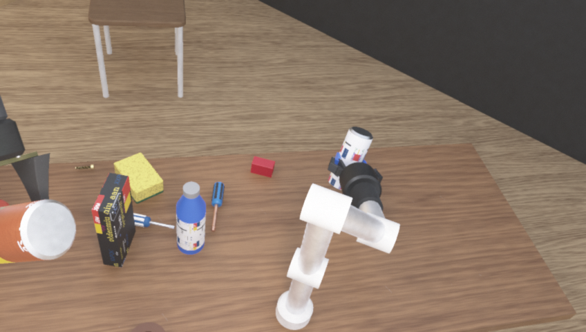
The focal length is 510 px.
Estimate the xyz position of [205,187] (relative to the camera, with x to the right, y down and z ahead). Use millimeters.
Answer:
(-199, 50, 1149)

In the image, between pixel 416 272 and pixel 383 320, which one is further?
pixel 416 272

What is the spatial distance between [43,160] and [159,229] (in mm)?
476

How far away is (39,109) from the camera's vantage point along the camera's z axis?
249.7 centimetres

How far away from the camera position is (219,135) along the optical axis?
8.418 ft

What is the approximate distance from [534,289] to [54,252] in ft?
3.19

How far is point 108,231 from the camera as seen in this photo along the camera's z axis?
89.7 cm

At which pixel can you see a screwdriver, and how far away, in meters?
(217, 201), 1.100 meters

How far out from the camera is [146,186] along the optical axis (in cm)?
107.7

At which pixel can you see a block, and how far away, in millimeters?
(262, 167), 1178 millimeters

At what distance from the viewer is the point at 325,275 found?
1041 mm

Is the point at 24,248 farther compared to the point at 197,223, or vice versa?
the point at 197,223

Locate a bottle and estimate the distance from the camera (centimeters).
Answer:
[191, 220], 94.2 centimeters

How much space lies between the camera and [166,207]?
109.6 cm

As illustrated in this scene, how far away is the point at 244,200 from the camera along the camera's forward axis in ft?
3.75

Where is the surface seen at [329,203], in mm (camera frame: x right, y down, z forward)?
(47, 48, 655)

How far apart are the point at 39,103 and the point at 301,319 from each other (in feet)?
7.00

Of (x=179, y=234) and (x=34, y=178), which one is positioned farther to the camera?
(x=179, y=234)

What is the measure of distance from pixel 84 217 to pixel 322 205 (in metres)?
0.61

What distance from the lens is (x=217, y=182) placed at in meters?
1.13

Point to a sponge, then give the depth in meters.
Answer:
(140, 177), 1.091 meters
